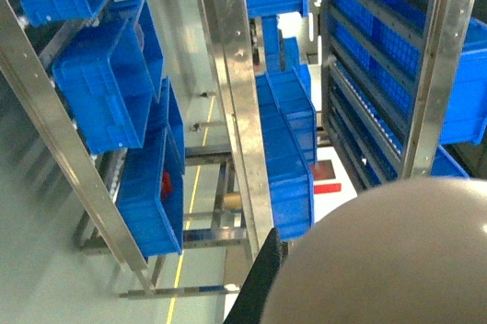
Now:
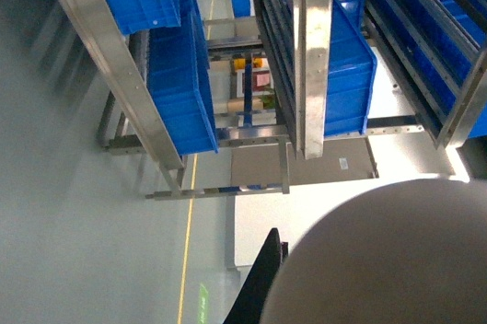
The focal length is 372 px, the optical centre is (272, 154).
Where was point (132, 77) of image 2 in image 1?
[98, 189]
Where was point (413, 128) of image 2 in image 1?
hidden
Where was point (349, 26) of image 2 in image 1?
[293, 143]
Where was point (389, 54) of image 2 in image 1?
[347, 161]
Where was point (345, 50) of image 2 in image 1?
[285, 165]
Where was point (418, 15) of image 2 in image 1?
[365, 130]
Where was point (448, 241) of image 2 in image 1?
on the gripper
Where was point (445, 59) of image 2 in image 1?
[386, 169]
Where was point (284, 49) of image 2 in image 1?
hidden
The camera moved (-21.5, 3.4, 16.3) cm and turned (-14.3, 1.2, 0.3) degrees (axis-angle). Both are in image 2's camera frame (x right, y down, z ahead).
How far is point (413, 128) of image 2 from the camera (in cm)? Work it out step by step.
Same point in image 1: hidden, so can't triangulate
Depth ≈ 166.8 cm
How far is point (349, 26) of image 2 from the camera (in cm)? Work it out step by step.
Same point in image 1: (293, 143)
Lens distortion: small
Corrected for the turn = (293, 143) rotated by (14.3, -1.2, -0.3) degrees = (286, 47)
Disparity in x = 286 − 349 = -63 px
Pixels from centre = 286 − 272 = 14 px
Depth = (focal length × move right − pixels from centre × move ahead) / disparity = (372 × (-21.5) − 14 × 16.3) / (-63) = (-7998 − 228.2) / (-63) = -8226.2 / (-63) = 130.6 cm
